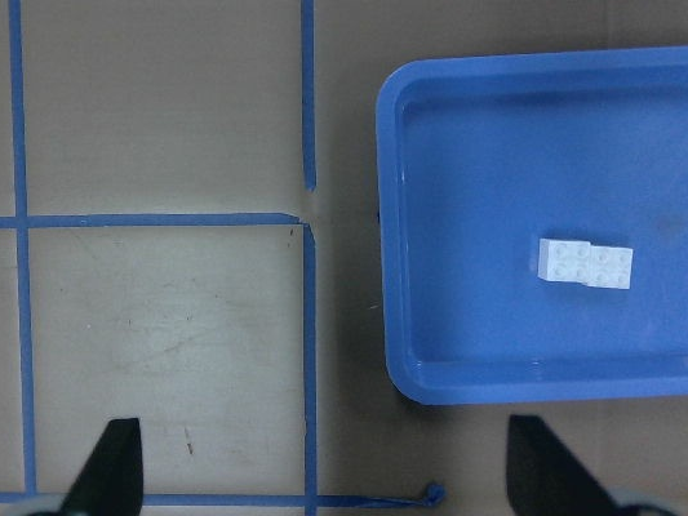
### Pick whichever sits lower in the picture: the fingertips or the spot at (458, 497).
the spot at (458, 497)

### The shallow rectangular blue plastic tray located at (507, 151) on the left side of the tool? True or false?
false

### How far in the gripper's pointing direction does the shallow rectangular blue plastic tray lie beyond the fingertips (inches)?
13.1 inches

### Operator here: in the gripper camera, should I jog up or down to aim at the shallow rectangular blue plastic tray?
up

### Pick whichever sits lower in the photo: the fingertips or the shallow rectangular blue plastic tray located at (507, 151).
the fingertips

